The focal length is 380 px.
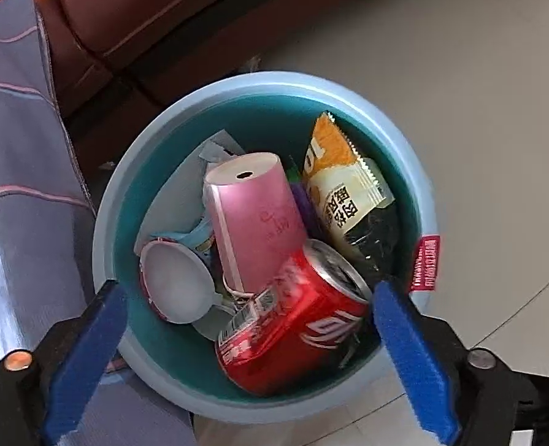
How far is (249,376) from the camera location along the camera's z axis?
21.0 centimetres

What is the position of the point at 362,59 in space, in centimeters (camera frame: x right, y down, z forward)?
(18.4, -33.0, 70.5)

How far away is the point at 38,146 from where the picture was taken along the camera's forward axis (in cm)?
30.0

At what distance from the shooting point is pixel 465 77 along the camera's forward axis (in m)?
0.64

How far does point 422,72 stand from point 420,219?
0.59 metres

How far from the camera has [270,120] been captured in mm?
285

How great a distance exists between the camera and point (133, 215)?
0.28 metres

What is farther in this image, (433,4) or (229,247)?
(433,4)

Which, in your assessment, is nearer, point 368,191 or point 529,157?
point 368,191

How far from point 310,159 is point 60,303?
200 mm

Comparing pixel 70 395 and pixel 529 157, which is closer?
pixel 70 395

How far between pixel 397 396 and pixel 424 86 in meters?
0.57

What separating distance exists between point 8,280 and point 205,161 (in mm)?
182

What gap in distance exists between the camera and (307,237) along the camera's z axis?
0.864ft

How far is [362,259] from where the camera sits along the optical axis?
0.24m

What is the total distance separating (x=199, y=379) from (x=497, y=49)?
802 mm

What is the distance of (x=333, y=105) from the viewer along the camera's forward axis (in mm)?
243

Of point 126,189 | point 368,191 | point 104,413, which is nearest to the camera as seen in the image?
point 104,413

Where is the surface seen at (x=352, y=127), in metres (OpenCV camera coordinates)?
(0.053, -0.064, 0.246)

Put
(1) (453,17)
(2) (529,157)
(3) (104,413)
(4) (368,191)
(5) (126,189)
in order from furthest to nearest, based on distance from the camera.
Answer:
(1) (453,17), (2) (529,157), (5) (126,189), (4) (368,191), (3) (104,413)

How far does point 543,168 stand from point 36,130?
0.78m

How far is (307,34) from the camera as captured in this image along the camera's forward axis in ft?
2.45

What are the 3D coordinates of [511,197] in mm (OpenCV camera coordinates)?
(423, -34, 574)
